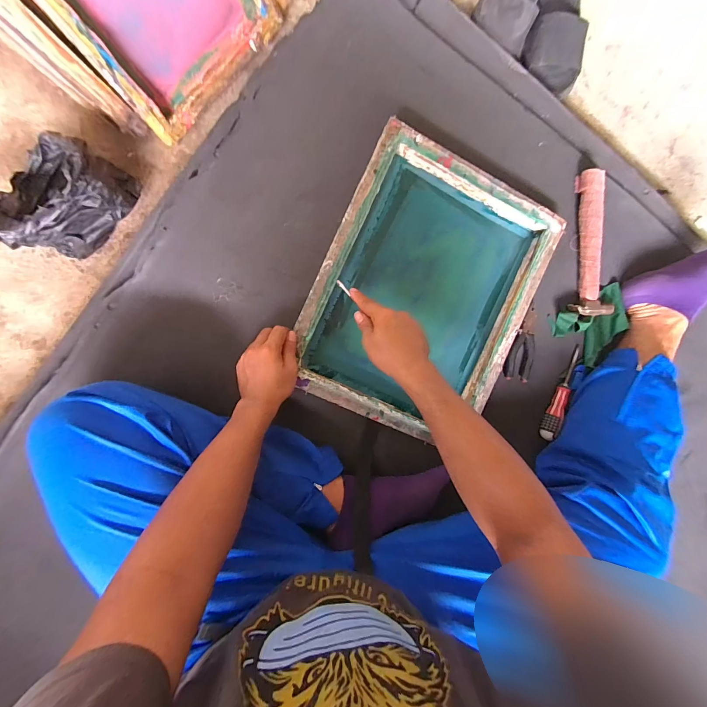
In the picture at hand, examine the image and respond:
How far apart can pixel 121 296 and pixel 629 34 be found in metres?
1.061

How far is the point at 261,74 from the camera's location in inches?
20.54

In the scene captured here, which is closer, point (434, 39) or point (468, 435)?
point (468, 435)

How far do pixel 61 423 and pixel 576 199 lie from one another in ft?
2.844

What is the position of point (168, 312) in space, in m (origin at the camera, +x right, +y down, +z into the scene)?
(-0.297, -0.065, 0.544)

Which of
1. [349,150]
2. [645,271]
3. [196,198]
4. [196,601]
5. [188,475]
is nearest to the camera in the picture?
[196,601]

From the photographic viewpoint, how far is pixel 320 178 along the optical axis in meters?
0.571

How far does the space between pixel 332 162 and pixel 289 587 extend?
62.2cm

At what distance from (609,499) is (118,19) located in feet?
3.188

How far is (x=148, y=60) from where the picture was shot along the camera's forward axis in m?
0.529

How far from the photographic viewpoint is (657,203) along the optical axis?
675 mm

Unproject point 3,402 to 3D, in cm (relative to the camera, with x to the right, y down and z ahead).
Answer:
(-59.7, 8.3, 58.0)

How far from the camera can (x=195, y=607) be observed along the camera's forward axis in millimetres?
314

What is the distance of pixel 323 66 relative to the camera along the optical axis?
1.808ft

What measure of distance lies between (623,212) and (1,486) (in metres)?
1.161

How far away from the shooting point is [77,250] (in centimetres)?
54.4

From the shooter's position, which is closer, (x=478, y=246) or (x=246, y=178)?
(x=246, y=178)

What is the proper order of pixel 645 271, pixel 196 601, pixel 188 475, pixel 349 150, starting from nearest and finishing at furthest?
pixel 196 601 → pixel 188 475 → pixel 349 150 → pixel 645 271

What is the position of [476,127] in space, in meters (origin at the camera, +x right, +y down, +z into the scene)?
(0.215, -0.397, 0.597)

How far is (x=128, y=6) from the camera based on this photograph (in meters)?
0.481

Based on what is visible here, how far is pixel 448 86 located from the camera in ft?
1.897

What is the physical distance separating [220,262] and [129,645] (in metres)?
0.473

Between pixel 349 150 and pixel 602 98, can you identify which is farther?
pixel 602 98
